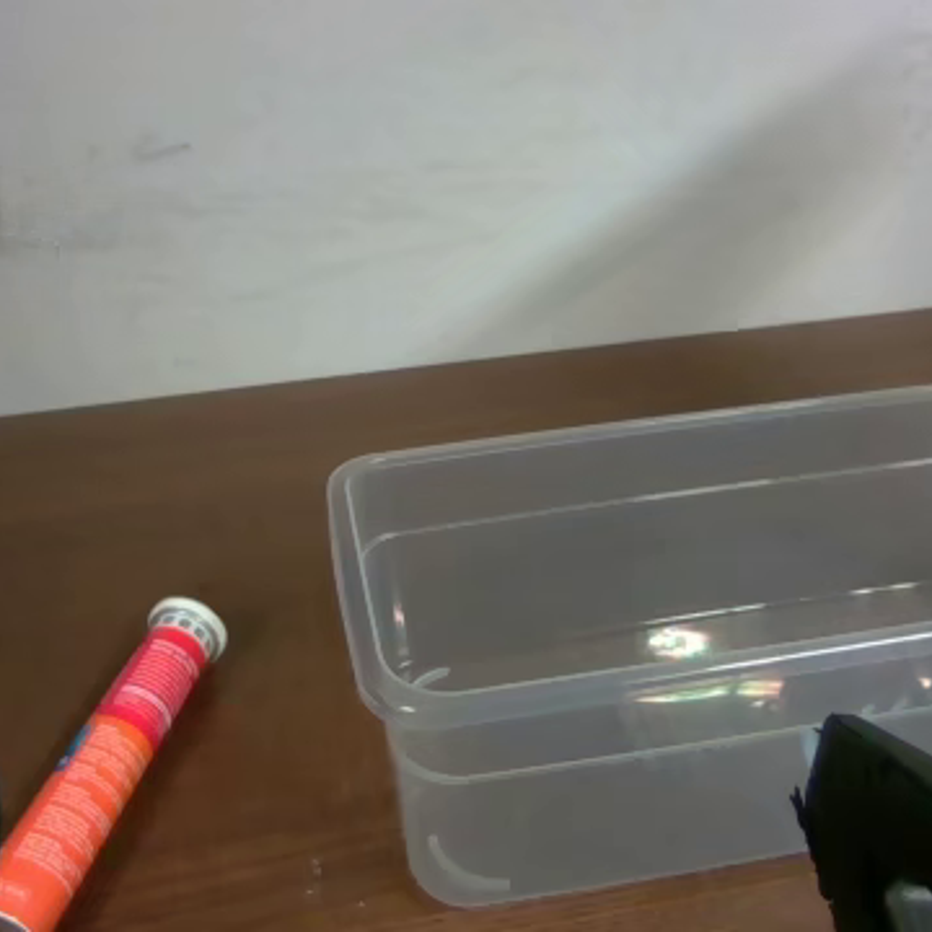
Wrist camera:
TCP advance needed to reach the container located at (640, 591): 23.0 cm
the orange tube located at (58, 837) L-R distance from jaws: left: 11.1 cm
lateral correction for the container: right
the orange tube vert. offset from the gripper axis, wrist cam: down: 14.9 cm
the orange tube observed depth: 26.4 cm
